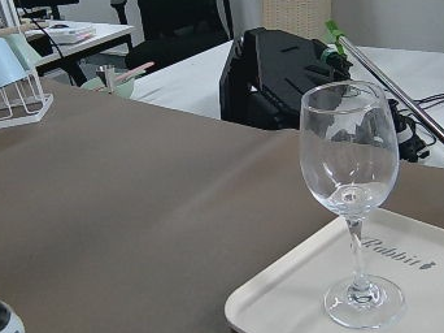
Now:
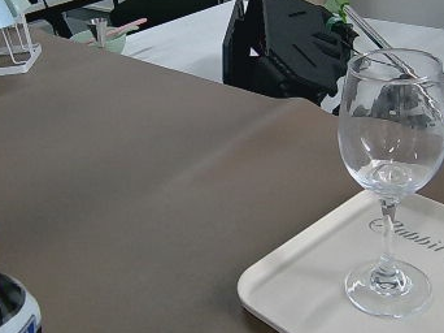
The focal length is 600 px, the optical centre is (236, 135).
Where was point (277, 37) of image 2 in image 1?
[269, 72]
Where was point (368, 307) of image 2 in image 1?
[345, 320]
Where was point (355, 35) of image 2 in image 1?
[349, 65]
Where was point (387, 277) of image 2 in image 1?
[362, 292]
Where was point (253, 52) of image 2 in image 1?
[253, 88]
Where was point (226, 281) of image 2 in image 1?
[216, 304]
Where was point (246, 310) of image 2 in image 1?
[232, 329]
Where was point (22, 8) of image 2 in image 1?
[33, 61]
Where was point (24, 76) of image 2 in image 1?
[37, 124]
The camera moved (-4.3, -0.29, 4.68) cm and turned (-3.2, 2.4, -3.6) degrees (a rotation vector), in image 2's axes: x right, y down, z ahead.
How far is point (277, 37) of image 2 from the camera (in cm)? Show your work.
Same point in image 1: (269, 72)
Lens distortion: small
Without the rotation = (269, 72) rotated by (3.2, -2.4, 3.6) degrees = (249, 39)
Parallax in x = 249 - 277 = -28 px
Pixels from centre = 249 - 236 = 13 px
Depth = (focal length * move right - pixels from centre * move ahead) / parallax = (600 * (-4.3) - 13 * 4.68) / (-28) = (-2580 - 60.84) / (-28) = -2640.84 / (-28) = 94.3 cm
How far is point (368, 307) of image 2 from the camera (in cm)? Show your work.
Same point in image 1: (345, 320)
Lens distortion: small
Without the rotation = (345, 320) rotated by (3.2, -2.4, 3.6) degrees = (307, 288)
Parallax in x = 307 - 368 = -61 px
Pixels from centre = 307 - 236 = 71 px
Depth = (focal length * move right - pixels from centre * move ahead) / parallax = (600 * (-4.3) - 71 * 4.68) / (-61) = (-2580 - 332.28) / (-61) = -2912.28 / (-61) = 47.7 cm
